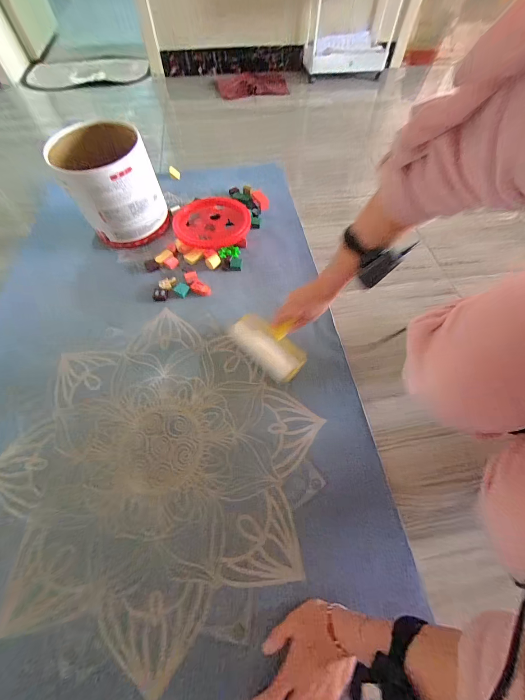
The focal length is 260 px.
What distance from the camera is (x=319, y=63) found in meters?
1.285

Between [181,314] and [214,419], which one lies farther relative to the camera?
[181,314]

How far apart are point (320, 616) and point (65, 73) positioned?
2.311m

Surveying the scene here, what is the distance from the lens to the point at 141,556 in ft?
1.369

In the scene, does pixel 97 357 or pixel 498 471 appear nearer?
pixel 498 471

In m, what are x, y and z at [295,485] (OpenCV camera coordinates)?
(0.058, 0.242, 0.470)

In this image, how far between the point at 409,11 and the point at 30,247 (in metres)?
1.941

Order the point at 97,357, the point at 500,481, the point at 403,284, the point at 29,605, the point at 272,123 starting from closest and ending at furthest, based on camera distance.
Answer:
the point at 500,481
the point at 29,605
the point at 97,357
the point at 403,284
the point at 272,123

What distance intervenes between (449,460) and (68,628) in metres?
0.663

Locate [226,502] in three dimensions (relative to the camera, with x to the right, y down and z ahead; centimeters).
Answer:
(-6.2, 26.1, 45.0)

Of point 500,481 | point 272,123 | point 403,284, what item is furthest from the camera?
point 272,123

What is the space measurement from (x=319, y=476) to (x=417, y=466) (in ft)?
0.604

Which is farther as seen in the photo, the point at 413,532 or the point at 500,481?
the point at 413,532

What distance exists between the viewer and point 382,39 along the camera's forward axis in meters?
1.409

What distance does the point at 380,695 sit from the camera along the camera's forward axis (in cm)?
25.1

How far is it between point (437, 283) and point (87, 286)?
0.925m

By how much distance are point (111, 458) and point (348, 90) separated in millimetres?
1913

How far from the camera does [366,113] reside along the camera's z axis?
1.531 metres

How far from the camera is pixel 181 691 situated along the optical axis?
1.141 feet

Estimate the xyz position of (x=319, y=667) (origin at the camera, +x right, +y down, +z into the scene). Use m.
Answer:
(0.075, 0.416, 0.345)

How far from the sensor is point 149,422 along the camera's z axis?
519 millimetres

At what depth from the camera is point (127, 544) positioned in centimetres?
42.2

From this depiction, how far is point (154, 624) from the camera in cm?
38.1
